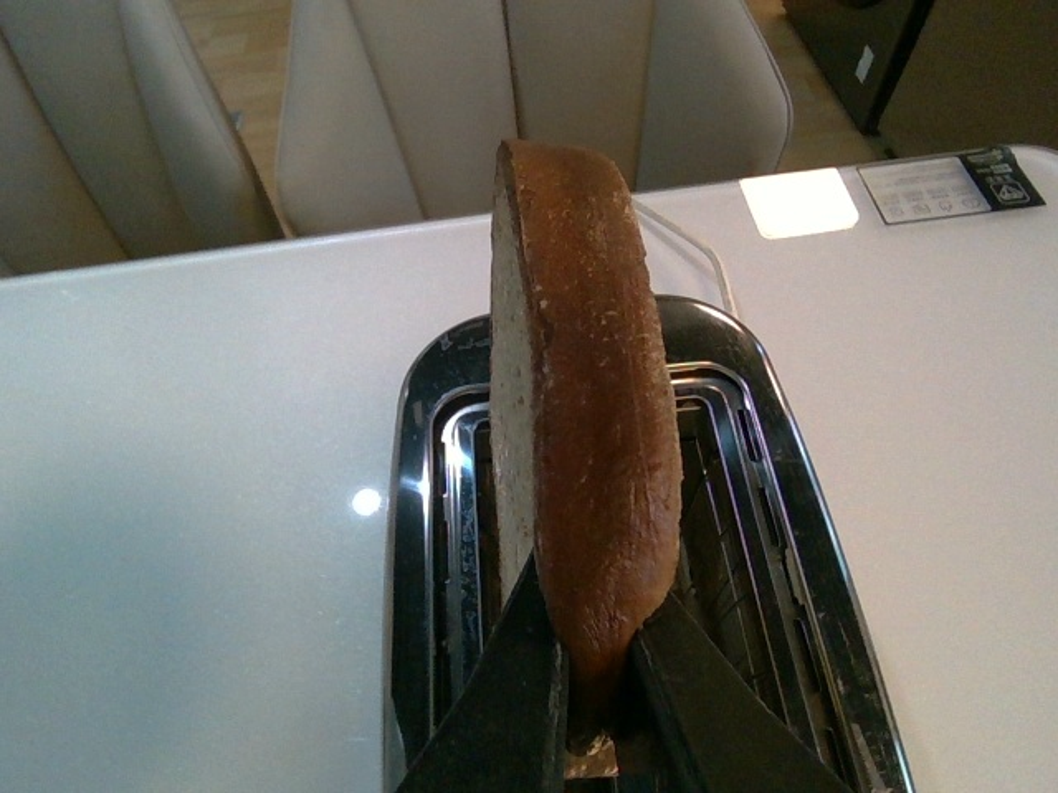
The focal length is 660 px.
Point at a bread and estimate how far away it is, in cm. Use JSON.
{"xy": [579, 448], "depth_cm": 7.8}
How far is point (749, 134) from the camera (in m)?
0.61
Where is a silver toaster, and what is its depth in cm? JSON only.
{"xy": [761, 498], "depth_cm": 22.6}
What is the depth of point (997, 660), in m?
0.37
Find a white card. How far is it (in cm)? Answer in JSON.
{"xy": [951, 184], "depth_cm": 55.3}
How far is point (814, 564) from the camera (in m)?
0.21
